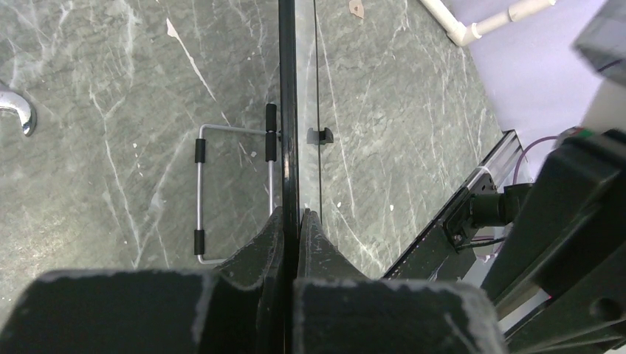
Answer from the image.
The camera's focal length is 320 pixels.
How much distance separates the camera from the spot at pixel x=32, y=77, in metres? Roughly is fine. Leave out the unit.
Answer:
0.28
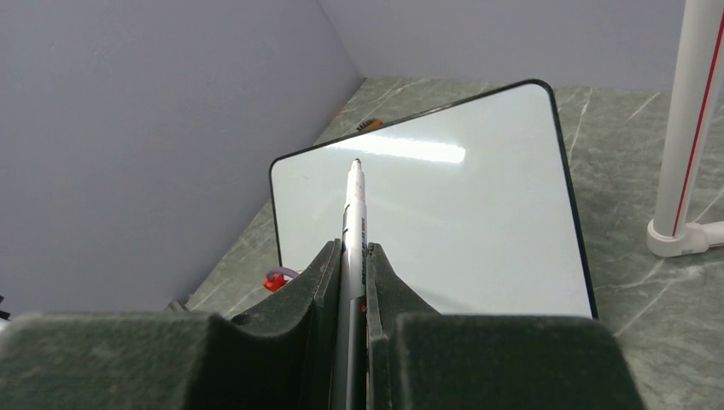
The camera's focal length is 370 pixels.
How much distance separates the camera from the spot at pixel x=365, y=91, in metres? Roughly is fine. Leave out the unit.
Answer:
0.93
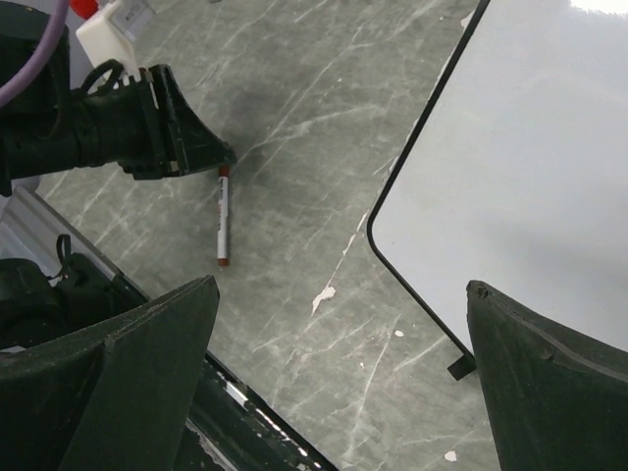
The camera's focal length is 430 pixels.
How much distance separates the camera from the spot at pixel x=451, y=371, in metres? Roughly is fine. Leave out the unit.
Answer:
0.33
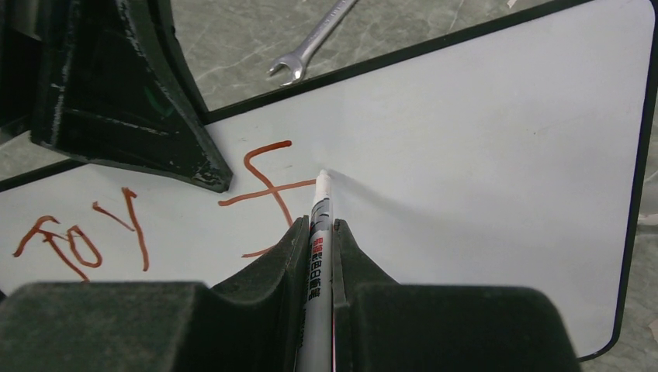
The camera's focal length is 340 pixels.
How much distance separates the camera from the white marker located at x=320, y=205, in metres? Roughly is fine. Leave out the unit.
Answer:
0.15
